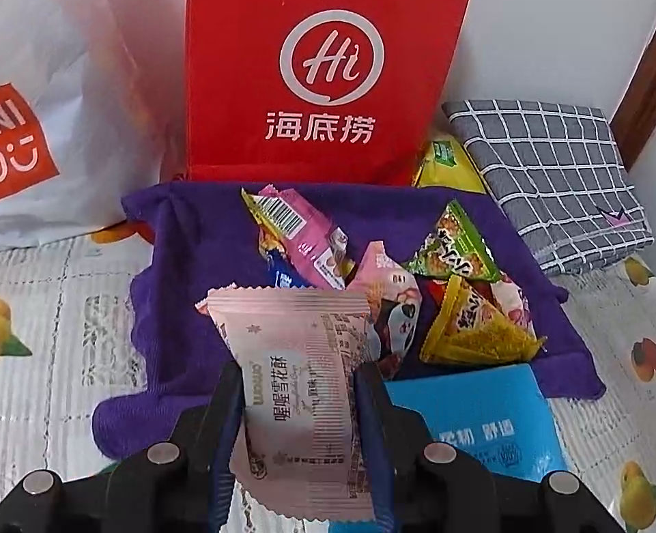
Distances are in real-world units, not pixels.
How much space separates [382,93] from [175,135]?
0.214 meters

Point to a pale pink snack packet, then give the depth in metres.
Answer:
(299, 379), 0.111 metres

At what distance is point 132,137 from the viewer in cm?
30.0

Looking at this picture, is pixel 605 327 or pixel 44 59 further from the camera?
pixel 605 327

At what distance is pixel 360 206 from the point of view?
1.294 ft

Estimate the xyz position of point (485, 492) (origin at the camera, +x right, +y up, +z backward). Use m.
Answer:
(0.030, -0.041, -0.066)

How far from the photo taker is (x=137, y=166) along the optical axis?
1.049 ft

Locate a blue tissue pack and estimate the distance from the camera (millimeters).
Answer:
(483,428), 211 millimeters

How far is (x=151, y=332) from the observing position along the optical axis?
242mm

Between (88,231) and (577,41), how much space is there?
651 mm

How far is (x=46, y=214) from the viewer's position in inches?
11.23

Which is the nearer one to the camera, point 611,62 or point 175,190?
point 175,190

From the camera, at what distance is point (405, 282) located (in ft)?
0.927

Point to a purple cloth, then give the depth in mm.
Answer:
(184, 271), 310 mm

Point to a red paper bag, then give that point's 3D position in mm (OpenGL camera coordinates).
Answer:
[321,60], at (-3, 160, -299)

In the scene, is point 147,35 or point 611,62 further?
point 611,62

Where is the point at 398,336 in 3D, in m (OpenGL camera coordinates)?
(0.046, -0.044, -0.264)

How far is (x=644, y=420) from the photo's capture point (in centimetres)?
30.0

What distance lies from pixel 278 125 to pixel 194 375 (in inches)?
8.32

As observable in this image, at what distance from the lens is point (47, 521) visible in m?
0.051

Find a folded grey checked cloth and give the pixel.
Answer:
(552, 175)

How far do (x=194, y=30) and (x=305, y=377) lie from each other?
0.853 feet
